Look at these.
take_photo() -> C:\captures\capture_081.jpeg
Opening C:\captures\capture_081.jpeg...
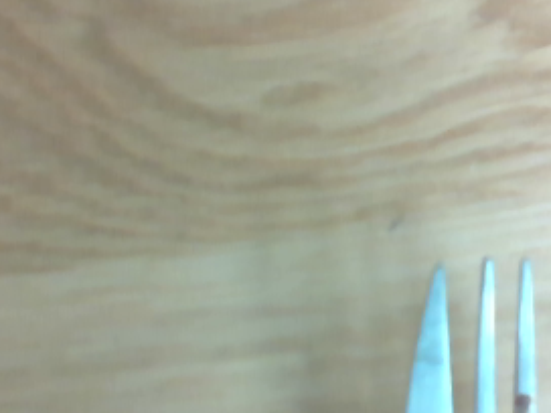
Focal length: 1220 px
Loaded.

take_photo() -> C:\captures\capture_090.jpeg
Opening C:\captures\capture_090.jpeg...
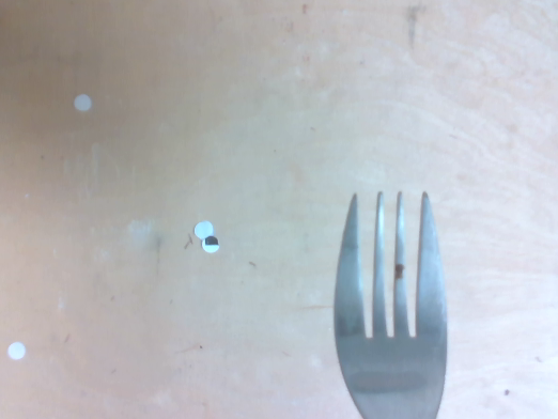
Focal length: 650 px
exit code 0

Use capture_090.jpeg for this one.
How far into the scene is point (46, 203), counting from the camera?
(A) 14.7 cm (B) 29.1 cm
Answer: B
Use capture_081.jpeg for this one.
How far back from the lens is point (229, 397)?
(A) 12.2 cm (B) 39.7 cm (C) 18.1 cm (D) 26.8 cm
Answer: C
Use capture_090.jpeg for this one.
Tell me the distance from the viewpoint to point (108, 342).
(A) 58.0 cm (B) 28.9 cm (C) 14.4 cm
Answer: B
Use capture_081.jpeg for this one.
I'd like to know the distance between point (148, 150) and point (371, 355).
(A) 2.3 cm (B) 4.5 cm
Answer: B
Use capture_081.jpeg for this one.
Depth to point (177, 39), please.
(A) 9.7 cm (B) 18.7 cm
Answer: B
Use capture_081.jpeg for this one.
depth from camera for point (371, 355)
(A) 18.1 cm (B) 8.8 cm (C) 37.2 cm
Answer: A
